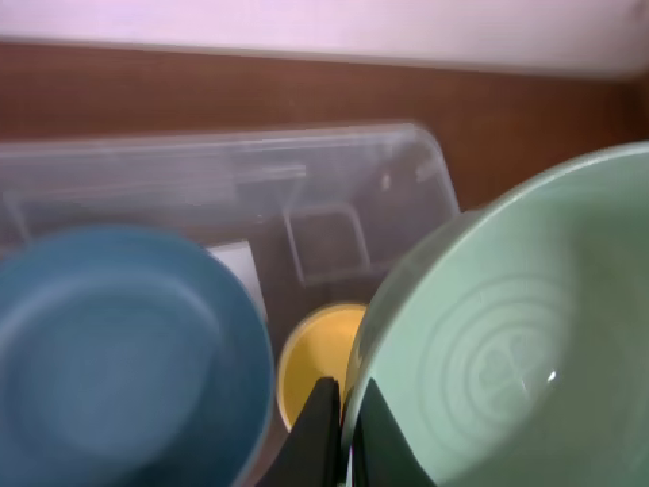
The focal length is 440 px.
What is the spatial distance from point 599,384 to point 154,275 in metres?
0.285

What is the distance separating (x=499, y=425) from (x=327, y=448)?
0.330 ft

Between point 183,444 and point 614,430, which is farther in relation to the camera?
point 183,444

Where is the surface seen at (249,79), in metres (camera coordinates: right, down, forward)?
(-0.076, -0.167, 0.451)

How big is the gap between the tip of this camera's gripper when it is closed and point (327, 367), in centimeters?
28.2

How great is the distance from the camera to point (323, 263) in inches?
16.73

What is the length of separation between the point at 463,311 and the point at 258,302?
0.913ft

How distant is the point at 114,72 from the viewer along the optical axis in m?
0.404

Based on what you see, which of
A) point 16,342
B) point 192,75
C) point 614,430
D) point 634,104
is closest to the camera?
point 614,430

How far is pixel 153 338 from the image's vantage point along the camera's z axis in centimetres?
33.1

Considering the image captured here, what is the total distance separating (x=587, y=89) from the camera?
66.3cm

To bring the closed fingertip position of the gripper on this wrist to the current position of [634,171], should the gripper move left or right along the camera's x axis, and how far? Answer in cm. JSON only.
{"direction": "right", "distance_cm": 7.0}

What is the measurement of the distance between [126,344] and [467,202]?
0.382 metres

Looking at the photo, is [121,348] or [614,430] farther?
[121,348]

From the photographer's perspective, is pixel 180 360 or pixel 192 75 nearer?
pixel 180 360

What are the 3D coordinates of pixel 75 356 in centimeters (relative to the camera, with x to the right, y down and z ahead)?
(-17.1, 7.8, 31.0)

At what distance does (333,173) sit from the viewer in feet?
1.196

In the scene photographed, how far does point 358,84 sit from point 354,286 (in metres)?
0.235

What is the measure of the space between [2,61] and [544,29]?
23.09 inches

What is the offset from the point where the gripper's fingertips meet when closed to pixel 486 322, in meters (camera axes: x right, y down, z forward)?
(0.046, -0.009, 0.040)

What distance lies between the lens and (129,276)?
32.1cm

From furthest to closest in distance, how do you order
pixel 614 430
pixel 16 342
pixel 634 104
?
pixel 634 104
pixel 16 342
pixel 614 430

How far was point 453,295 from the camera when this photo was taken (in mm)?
128

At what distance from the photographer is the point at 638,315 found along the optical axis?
133 mm

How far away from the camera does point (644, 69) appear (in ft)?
2.345

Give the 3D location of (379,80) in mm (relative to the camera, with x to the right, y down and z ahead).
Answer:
(65, -191, 513)

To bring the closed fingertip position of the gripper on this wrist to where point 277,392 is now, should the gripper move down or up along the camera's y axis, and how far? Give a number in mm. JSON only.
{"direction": "down", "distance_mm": 78}
